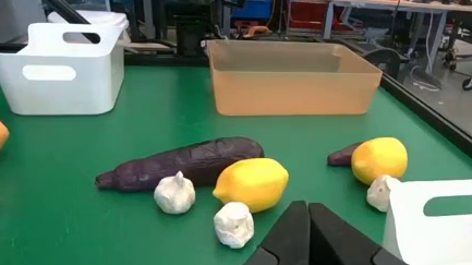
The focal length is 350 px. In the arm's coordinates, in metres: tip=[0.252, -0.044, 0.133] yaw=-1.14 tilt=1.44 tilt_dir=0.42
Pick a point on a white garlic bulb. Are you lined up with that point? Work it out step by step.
White garlic bulb: at (174, 192)
Where the gripper would land if lowered straight down: below the image
Gap right in the image ≈ -0.092 m
Gap up in the image ≈ 0.167 m
Image right, in the arm's axes = (cos(yaw), sin(yaw)) = (cos(-1.14), sin(-1.14)) = (0.418, -0.909)
Image up, in the arm's axes = (-sin(yaw), cos(yaw)) = (0.909, 0.418)
Move = gap right × image right + gap up × image up = -0.092 × (0.418, -0.909) + 0.167 × (0.909, 0.418) = (0.113, 0.153) m
Target = tip + move = (0.252, -0.044) + (0.113, 0.153) = (0.365, 0.109) m
Length of the move = √(0.113² + 0.153²) = 0.190 m
Lined up (within 0.02 m)? 0.190 ≥ 0.02, so no
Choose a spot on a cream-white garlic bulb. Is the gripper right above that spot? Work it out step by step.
Cream-white garlic bulb: at (232, 218)
Where the gripper would land if lowered straight down: below the image
Gap right in the image ≈ -0.037 m
Gap up in the image ≈ 0.133 m
Image right, in the arm's axes = (cos(yaw), sin(yaw)) = (cos(-1.14), sin(-1.14)) = (0.418, -0.909)
Image up, in the arm's axes = (-sin(yaw), cos(yaw)) = (0.909, 0.418)
Move = gap right × image right + gap up × image up = -0.037 × (0.418, -0.909) + 0.133 × (0.909, 0.418) = (0.105, 0.089) m
Target = tip + move = (0.252, -0.044) + (0.105, 0.089) = (0.357, 0.045) m
Length of the move = √(0.105² + 0.089²) = 0.138 m
Lined up (within 0.02 m)? 0.138 ≥ 0.02, so no
